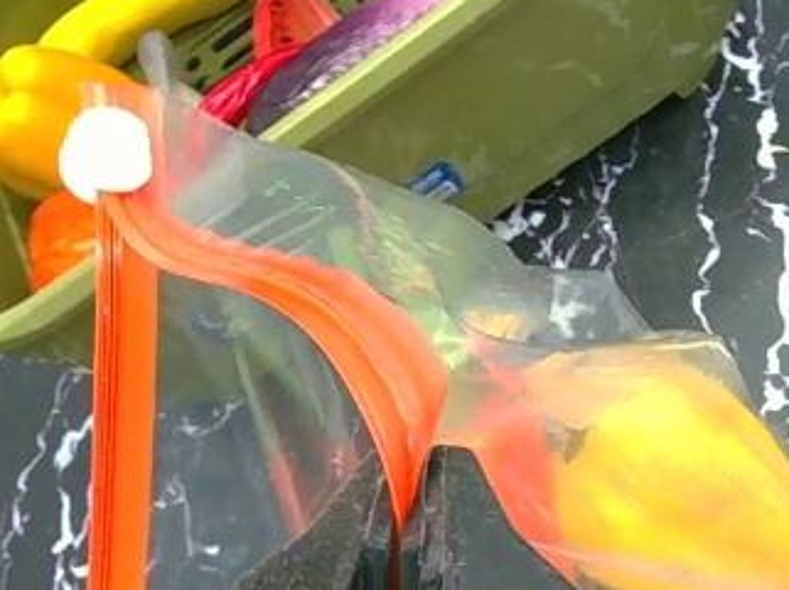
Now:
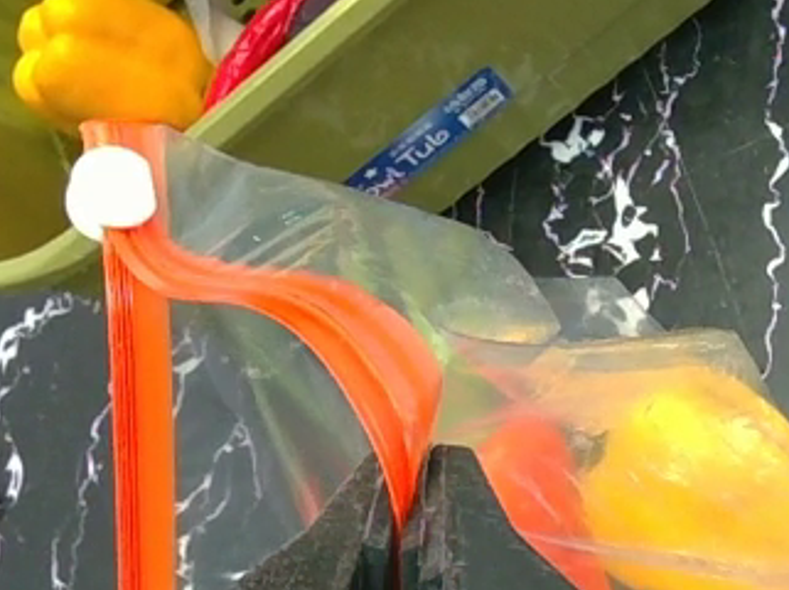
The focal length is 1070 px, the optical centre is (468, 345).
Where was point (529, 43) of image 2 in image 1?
[485, 134]
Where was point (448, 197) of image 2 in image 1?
hidden
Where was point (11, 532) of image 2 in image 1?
out of view
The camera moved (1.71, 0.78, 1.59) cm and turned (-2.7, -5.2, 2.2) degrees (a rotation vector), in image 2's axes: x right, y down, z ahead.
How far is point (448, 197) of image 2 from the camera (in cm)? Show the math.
In image 1: hidden, so can't triangulate
Depth by eye ≈ 45.2 cm
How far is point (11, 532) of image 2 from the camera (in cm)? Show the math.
In image 1: out of view, so can't triangulate
Depth by eye ≈ 56.1 cm
